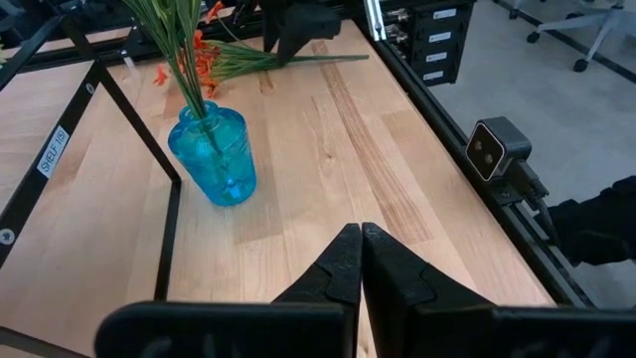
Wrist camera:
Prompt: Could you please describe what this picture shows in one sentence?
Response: A black gripper points towards a wooden tabletop holding a blue glass vase with green stems, with orange flowers behind it, a black metal frame on the left and a small camera-like device mounted at the right edge.

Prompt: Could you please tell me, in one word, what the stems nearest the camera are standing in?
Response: Vase

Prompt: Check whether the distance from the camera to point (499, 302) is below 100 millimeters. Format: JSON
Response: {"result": false}

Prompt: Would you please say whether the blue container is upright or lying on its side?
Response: The blue container is standing upright.

